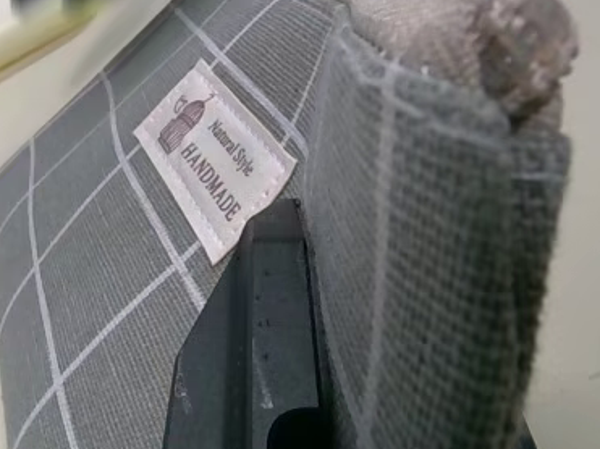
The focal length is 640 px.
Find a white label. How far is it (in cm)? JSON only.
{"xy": [222, 163], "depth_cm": 14.3}
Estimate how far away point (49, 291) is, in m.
0.161
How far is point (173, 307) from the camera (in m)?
0.128
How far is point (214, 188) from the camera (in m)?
0.140
